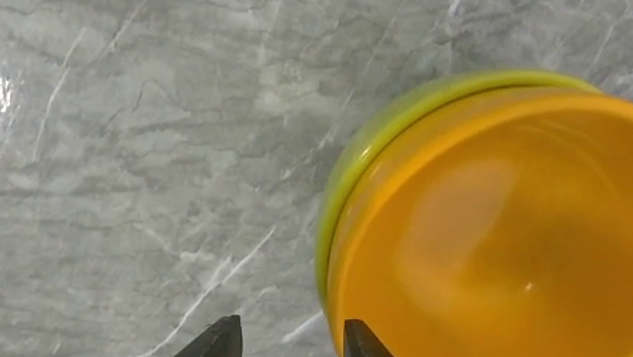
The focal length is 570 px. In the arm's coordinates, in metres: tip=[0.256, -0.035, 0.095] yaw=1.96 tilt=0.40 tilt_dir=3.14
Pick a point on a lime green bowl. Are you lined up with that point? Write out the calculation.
Lime green bowl: pixel (332, 214)
Where the gripper would land: (263, 202)
Offset right in the picture ≈ 0.017 m
Offset up in the picture ≈ 0.019 m (measured parallel to the ground, though from here the point appears below the landing spot)
Picture right, in the arm's axes = (cos(yaw), sin(yaw)) = (cos(1.96), sin(1.96)) = (-0.379, 0.925)
Picture up, in the arm's axes = (-sin(yaw), cos(yaw)) = (-0.925, -0.379)
Move = offset right * picture right + offset up * picture up = 0.017 * (-0.379, 0.925) + 0.019 * (-0.925, -0.379) = (-0.024, 0.009) m
New position = tip + move = (0.256, -0.035) + (-0.024, 0.009) = (0.232, -0.026) m
Length of the move = sqrt((-0.024)^2 + 0.009^2) = 0.026 m
Lined up (within 0.02 m)? 0.026 >= 0.02, so no
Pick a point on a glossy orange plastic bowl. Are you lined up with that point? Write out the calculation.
Glossy orange plastic bowl: pixel (523, 256)
Where the gripper would land: (263, 202)
Offset right in the picture ≈ 0.093 m
Offset up in the picture ≈ -0.012 m
Picture right, in the arm's axes = (cos(yaw), sin(yaw)) = (cos(1.96), sin(1.96)) = (-0.379, 0.925)
Picture up, in the arm's axes = (-sin(yaw), cos(yaw)) = (-0.925, -0.379)
Move = offset right * picture right + offset up * picture up = 0.093 * (-0.379, 0.925) + (-0.012) * (-0.925, -0.379) = (-0.024, 0.091) m
New position = tip + move = (0.256, -0.035) + (-0.024, 0.091) = (0.232, 0.056) m
Length of the move = sqrt((-0.024)^2 + 0.091^2) = 0.094 m
Lined up (within 0.02 m)? 0.094 >= 0.02, so no
